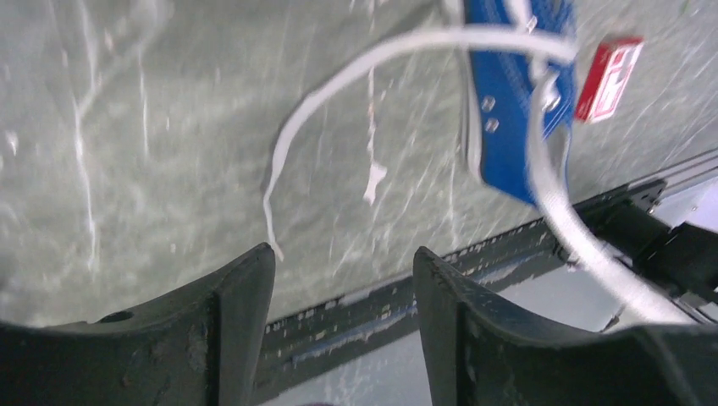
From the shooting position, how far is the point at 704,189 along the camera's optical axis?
2.061ft

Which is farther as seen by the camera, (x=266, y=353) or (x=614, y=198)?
(x=614, y=198)

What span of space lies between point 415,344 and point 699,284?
12.90 inches

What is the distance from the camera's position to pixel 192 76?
191 mm

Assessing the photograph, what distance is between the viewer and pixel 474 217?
1.242 ft

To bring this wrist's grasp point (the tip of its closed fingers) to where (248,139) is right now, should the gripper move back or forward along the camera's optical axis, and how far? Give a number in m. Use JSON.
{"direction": "forward", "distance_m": 0.075}

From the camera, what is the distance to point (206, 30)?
0.595 feet

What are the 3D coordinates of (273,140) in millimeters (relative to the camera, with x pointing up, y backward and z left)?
(41, -232, 54)

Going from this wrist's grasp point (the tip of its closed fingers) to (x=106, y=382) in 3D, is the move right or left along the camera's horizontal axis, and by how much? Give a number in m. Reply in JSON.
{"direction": "left", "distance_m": 0.031}

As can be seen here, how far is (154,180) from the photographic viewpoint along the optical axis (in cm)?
21.4

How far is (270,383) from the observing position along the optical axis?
1.272 ft

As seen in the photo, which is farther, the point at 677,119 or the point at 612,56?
the point at 677,119

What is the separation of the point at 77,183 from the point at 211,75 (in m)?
0.094

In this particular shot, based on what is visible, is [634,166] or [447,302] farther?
[634,166]

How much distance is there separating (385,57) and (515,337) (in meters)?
0.210

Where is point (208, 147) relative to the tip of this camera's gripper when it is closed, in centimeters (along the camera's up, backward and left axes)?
(5.2, -6.7, 8.3)

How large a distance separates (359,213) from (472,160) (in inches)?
3.99

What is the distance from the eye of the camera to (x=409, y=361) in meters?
0.509

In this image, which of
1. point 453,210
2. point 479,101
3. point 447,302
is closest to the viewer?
point 447,302

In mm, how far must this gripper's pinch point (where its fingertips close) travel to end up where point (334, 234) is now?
156

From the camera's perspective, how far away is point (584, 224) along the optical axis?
0.483 meters

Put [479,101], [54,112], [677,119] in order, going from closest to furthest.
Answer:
[54,112] → [479,101] → [677,119]

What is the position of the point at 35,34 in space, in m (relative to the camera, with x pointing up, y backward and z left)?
(0.074, -0.156, 0.138)

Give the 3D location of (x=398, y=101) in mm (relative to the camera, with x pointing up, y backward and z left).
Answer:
(73, -256, -28)

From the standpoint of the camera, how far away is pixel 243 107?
0.695ft

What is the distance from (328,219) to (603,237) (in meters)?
0.421

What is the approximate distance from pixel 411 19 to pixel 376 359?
392mm
